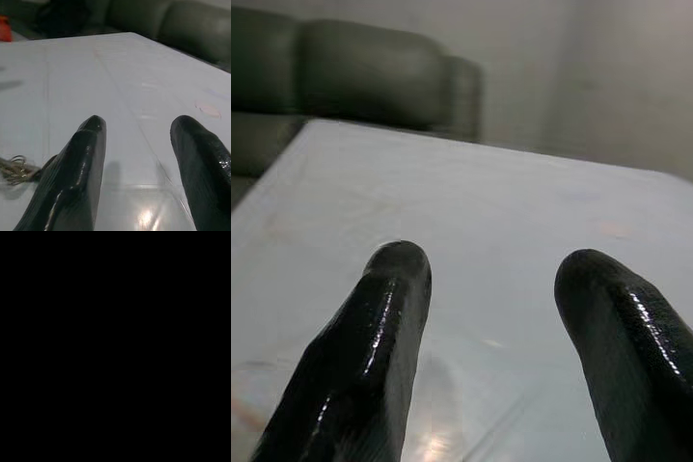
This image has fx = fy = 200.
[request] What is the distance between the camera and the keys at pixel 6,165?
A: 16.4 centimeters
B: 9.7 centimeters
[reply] A
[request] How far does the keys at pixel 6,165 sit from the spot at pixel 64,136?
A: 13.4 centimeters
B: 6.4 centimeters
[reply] B
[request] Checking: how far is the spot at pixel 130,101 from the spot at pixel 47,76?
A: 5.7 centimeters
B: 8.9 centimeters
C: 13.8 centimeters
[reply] C
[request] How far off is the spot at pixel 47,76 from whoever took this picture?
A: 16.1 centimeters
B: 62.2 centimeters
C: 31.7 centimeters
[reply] C
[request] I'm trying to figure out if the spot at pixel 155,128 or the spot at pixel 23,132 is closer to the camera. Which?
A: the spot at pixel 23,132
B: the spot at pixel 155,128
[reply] A
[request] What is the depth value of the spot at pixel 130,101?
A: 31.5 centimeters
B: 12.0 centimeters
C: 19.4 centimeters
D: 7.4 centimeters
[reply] A
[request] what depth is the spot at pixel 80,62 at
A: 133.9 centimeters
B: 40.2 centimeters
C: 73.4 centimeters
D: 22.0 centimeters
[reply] B
